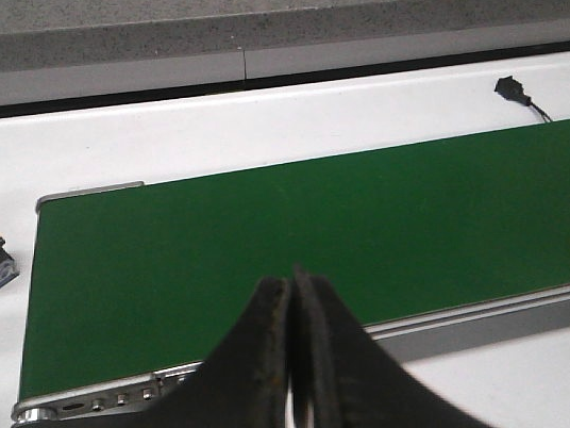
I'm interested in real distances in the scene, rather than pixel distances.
### How far is the spot at <126, 46> away from the spot at <205, 117>? Round it.
approx. 10 cm

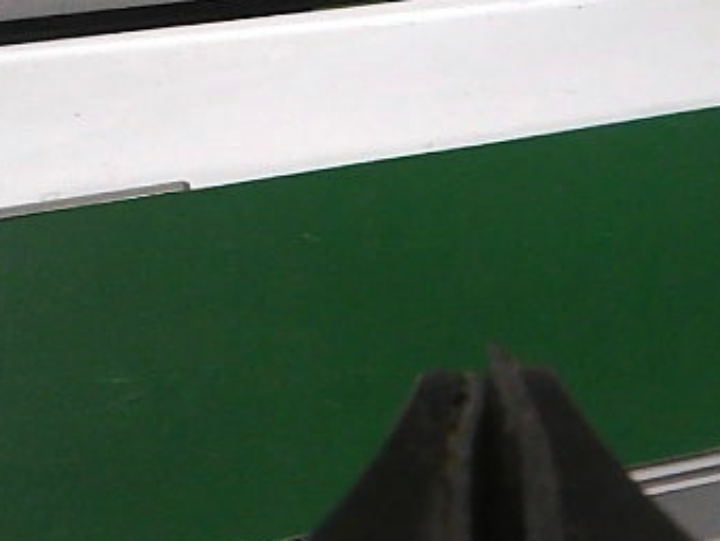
### How far is the spot at <602, 170> away from the spot at <531, 191>? Round it.
approx. 3 cm

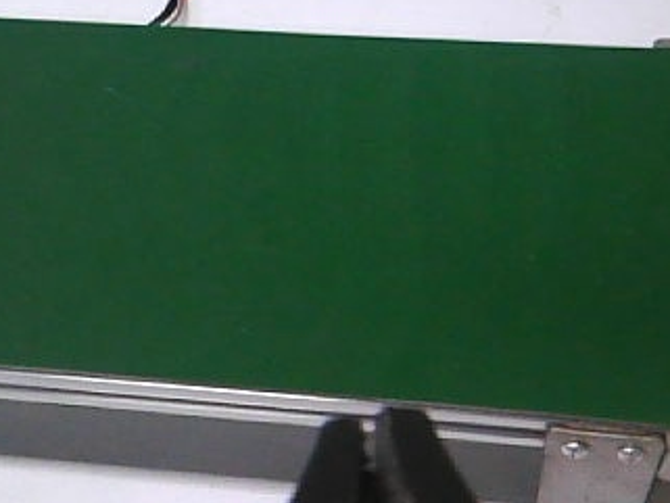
### How far is the spot at <226, 36> away from the spot at <34, 355>? Round it.
approx. 14 cm

